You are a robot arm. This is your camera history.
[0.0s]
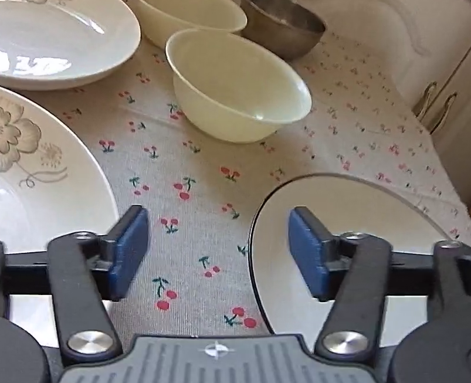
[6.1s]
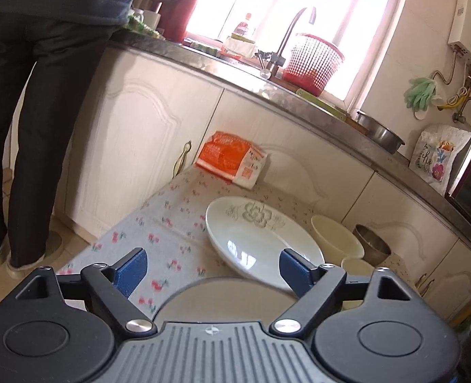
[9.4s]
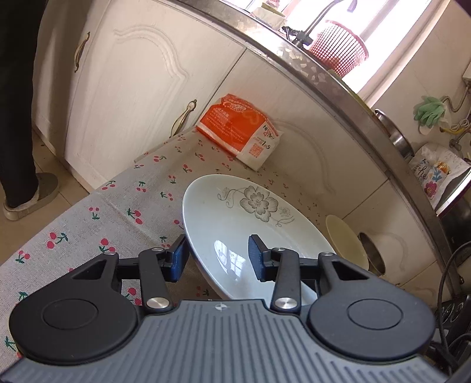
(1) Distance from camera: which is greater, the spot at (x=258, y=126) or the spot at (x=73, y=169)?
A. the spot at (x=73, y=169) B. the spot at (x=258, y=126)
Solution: A
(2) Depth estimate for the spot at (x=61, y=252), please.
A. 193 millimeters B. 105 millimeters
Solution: B
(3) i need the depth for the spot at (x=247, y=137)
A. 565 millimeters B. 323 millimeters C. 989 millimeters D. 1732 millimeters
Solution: B
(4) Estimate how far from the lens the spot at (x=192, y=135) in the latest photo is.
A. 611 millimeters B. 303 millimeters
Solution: B
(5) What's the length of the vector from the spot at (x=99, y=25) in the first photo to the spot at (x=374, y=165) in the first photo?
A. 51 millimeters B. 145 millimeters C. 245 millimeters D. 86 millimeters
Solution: C
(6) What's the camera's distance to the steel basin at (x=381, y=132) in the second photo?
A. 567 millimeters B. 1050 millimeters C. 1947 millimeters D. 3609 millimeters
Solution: A
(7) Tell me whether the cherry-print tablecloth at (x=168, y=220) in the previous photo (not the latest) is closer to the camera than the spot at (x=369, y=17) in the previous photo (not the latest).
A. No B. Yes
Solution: B
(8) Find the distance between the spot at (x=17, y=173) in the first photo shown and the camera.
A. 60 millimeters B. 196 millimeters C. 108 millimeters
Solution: B
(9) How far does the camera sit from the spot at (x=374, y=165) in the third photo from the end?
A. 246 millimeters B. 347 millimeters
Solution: B
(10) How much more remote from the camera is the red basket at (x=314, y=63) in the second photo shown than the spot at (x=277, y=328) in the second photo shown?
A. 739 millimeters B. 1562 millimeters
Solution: A
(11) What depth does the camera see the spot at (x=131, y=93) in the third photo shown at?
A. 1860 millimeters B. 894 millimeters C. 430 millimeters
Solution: C
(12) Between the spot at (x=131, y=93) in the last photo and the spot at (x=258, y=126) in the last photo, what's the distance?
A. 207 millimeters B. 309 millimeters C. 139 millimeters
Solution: B
